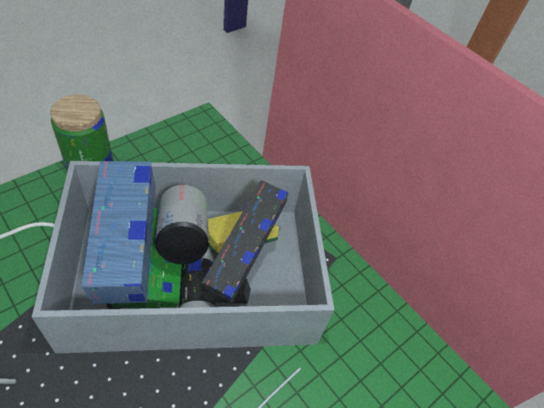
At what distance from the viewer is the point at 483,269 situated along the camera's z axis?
34.86 inches

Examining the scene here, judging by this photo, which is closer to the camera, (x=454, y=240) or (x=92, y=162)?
(x=92, y=162)

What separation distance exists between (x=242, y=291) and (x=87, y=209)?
33.4 centimetres

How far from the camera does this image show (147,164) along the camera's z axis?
2.253 feet

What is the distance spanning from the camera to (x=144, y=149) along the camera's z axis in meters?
0.929

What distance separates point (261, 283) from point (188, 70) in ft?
6.761

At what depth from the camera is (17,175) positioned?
201.5cm

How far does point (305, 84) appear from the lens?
1062 millimetres

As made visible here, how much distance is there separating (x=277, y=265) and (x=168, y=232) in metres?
0.227

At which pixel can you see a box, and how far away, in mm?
(245,241), 664 mm

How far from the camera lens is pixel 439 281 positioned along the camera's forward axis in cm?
99.5

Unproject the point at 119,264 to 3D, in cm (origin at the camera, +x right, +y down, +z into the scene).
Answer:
(-19.6, 7.8, 60.4)

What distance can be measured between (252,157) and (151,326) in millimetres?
432

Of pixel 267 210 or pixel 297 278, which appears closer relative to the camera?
pixel 267 210

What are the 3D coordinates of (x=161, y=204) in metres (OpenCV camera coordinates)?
(-0.164, 0.001, 0.702)

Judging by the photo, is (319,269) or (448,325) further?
(448,325)

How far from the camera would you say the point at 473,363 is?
3.366ft

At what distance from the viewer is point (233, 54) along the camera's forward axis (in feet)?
8.965
